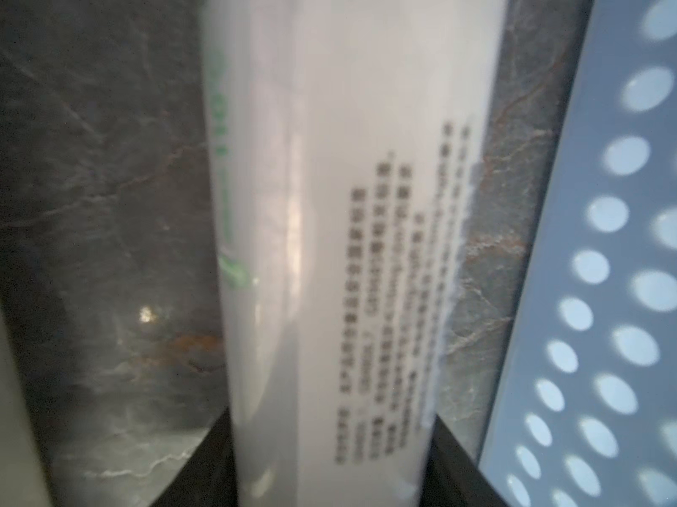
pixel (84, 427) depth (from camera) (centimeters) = 8.2
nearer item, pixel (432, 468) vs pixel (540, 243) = pixel (432, 468)
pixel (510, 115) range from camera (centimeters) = 9.0
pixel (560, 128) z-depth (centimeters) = 9.6
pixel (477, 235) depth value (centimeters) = 10.0
